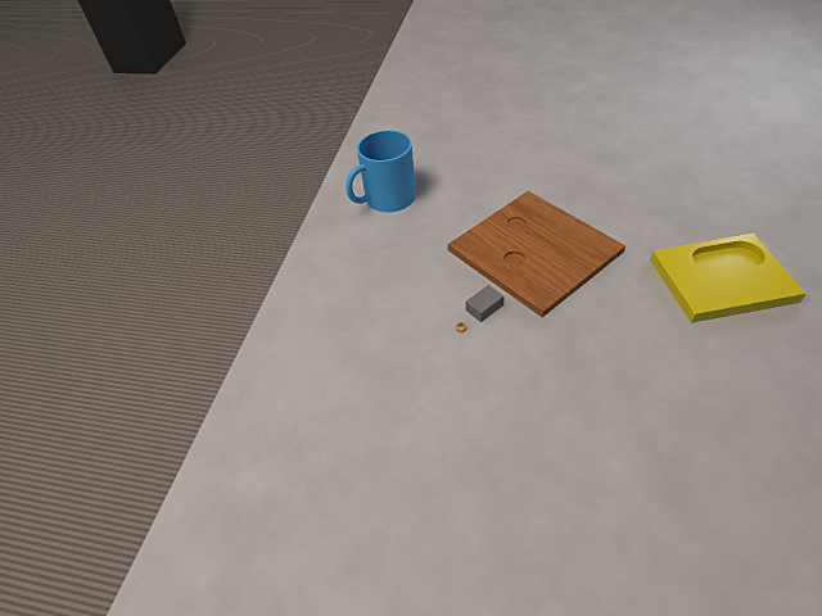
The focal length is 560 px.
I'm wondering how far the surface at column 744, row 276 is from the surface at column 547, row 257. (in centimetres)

24.4

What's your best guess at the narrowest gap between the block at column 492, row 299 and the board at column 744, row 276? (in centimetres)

21.5

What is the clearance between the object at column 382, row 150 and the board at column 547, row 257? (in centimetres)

11.7

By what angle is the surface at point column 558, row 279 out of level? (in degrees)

0

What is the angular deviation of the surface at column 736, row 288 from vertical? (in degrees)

90

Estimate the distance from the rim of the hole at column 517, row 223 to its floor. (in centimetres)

0.3

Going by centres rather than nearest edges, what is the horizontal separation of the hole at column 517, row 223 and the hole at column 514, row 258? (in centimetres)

7.4

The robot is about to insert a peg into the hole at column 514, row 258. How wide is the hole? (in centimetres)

3.0

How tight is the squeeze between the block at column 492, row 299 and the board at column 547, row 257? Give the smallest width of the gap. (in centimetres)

2.0

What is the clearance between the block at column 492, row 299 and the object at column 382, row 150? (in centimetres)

22.1

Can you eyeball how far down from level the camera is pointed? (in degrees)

49

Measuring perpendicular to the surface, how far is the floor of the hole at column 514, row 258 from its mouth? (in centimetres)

0.4

